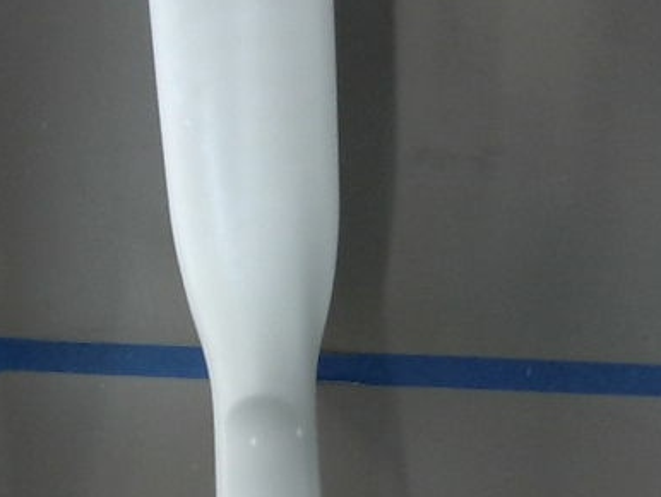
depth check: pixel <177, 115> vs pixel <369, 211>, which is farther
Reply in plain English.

Pixel <369, 211> sits farther back.

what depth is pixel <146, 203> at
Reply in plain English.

Its depth is about 22.0 cm.

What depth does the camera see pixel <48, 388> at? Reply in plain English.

Estimated at 22.6 cm.

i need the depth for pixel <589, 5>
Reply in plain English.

22.1 cm from the camera.

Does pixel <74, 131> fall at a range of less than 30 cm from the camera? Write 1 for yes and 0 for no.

1

